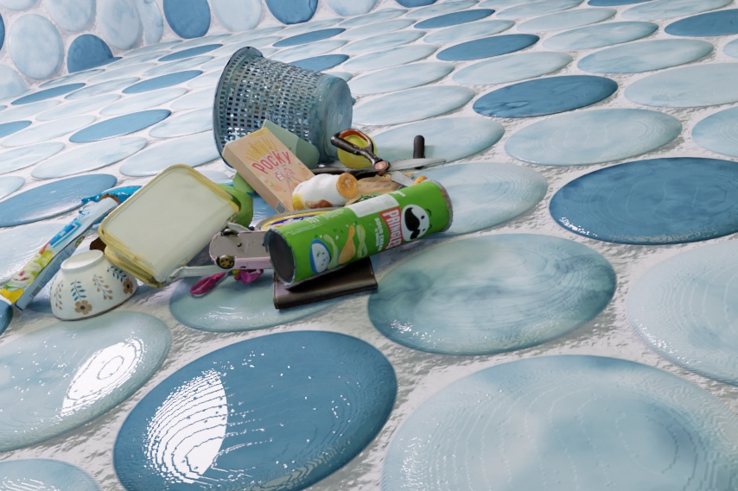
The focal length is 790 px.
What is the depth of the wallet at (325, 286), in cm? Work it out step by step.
Edge pixels: (273, 293), (374, 274)
Real size parallel to the image plane ~ 12.3 cm
Apparent size = sqrt((374 - 273)**2 + (293 - 274)**2) = 103 px
Depth = focal length * real size / apparent size = 790 * 12.3 / 103 = 94.3 cm
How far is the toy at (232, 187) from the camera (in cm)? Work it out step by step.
Edge pixels: (91, 242), (253, 215)
Real size parallel to the image plane ~ 24.3 cm
Apparent size = sqrt((253 - 91)**2 + (242 - 215)**2) = 164 px
Depth = focal length * real size / apparent size = 790 * 24.3 / 164 = 117.1 cm
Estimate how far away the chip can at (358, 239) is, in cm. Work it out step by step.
Edge pixels: (270, 261), (451, 204)
Real size parallel to the image plane ~ 23.1 cm
Apparent size = sqrt((451 - 270)**2 + (261 - 204)**2) = 190 px
Depth = focal length * real size / apparent size = 790 * 23.1 / 190 = 96.0 cm
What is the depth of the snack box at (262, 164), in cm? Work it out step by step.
Edge pixels: (227, 143), (293, 209)
Real size parallel to the image plane ~ 13.9 cm
Apparent size = sqrt((293 - 227)**2 + (209 - 143)**2) = 93 px
Depth = focal length * real size / apparent size = 790 * 13.9 / 93 = 118.1 cm
